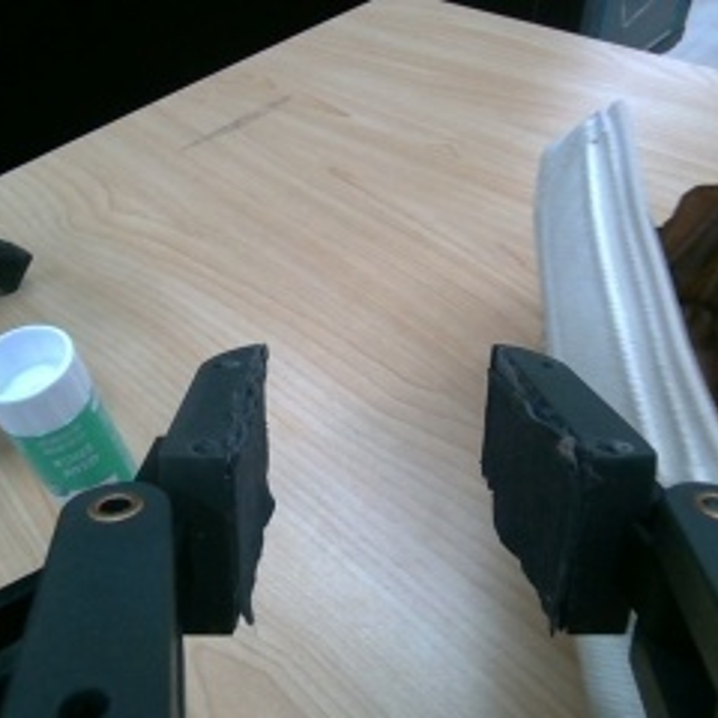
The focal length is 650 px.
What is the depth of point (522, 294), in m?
0.297
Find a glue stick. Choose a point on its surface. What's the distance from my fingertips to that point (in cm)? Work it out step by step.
Where the fingertips would meet: pixel (376, 396), depth ≈ 11.2 cm
Glue stick: pixel (28, 372), depth ≈ 16.0 cm
Ahead = object depth - fingertip depth = 16.0 - 11.2 = 4.8 cm
Right of the fingertips ≈ -8.2 cm
Down from the fingertips ≈ -0.3 cm
Total distance = √(ahead² + right² + down²) = √(4.8² + (-8.2)² + (-0.3)²) = 9.5 cm
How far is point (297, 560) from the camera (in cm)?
21.9
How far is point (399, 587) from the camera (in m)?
0.210
